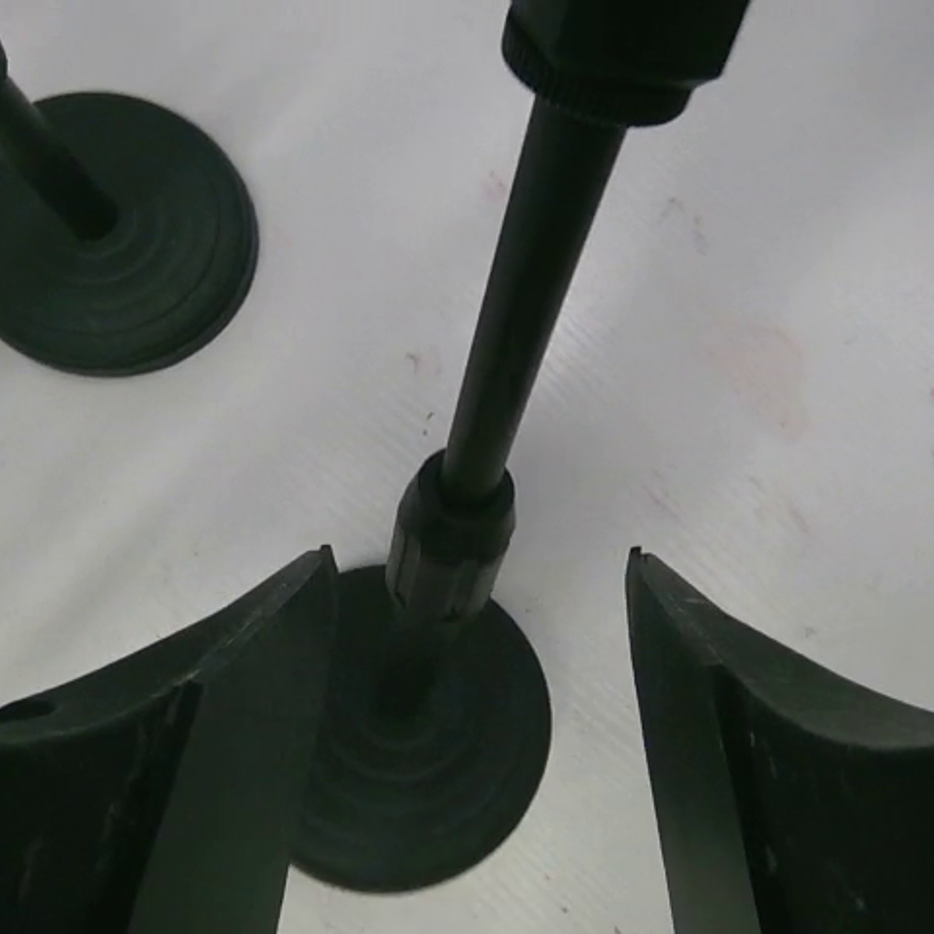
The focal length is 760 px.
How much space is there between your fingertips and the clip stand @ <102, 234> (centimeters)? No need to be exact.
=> 22 cm
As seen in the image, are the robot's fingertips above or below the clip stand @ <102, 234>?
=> below
